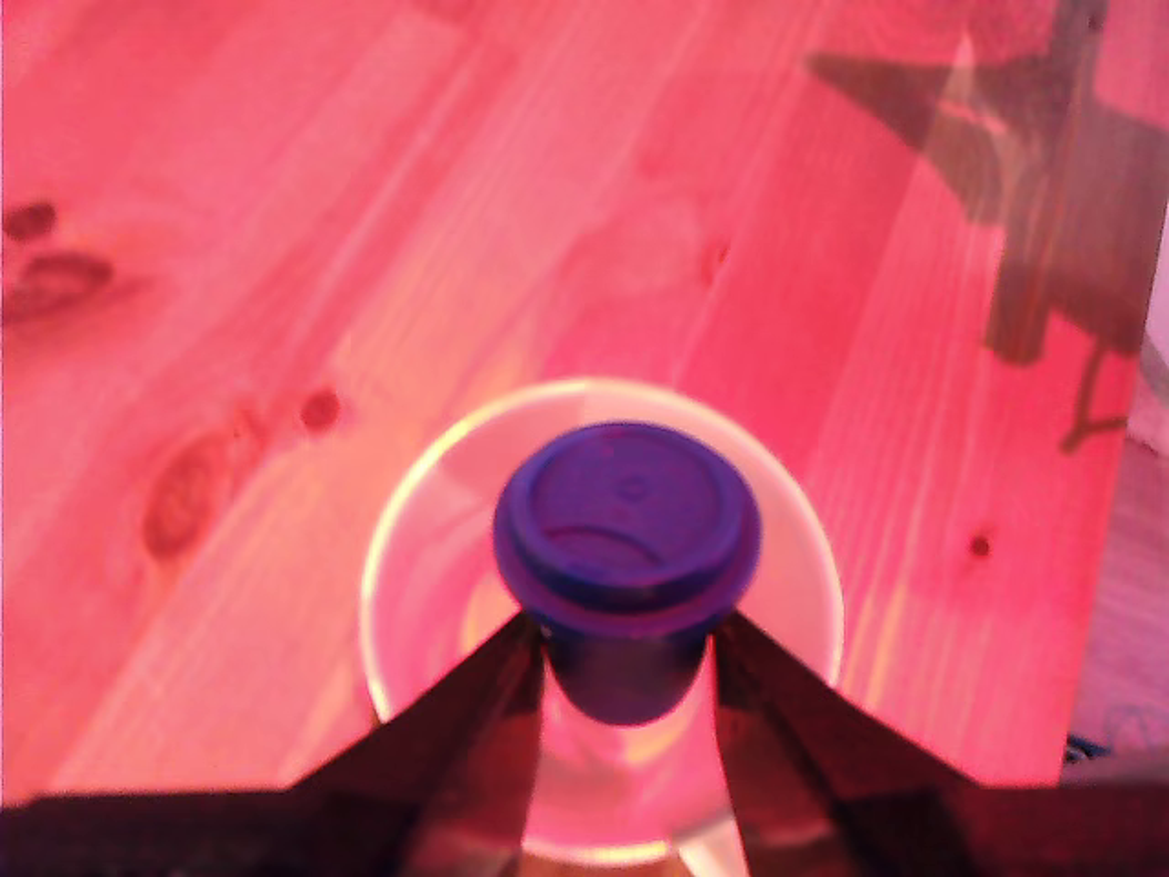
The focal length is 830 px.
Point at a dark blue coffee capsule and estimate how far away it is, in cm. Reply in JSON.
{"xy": [627, 528], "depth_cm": 9.6}
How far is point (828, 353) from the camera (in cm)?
25.1
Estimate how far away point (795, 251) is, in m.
0.265
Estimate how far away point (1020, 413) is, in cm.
24.9
